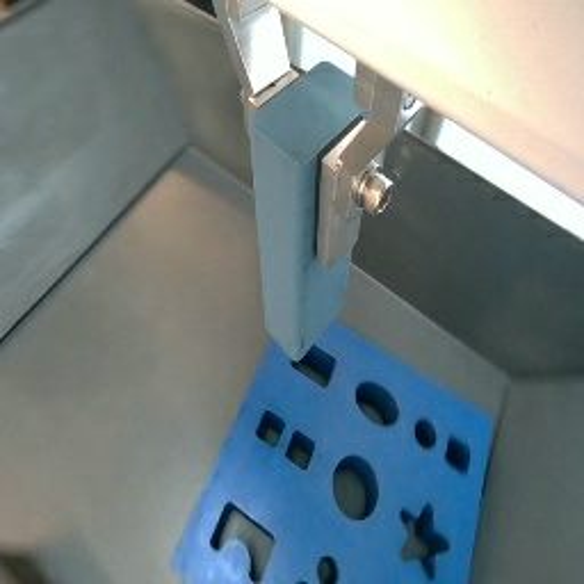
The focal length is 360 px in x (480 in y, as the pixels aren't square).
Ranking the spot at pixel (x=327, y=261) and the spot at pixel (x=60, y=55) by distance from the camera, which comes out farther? the spot at pixel (x=60, y=55)
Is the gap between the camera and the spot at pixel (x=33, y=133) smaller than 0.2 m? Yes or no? no
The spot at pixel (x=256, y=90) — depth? 0.12 m
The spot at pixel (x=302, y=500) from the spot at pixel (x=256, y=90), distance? 0.28 m
